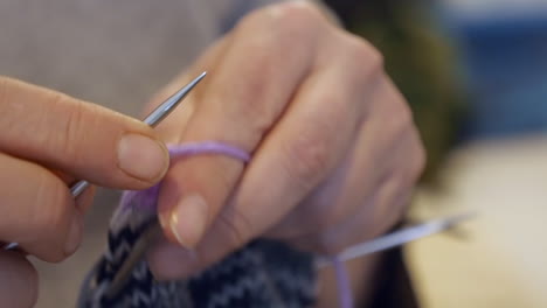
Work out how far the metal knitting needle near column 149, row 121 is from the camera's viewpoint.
0.252 m

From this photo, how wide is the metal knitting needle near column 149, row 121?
0.003 m

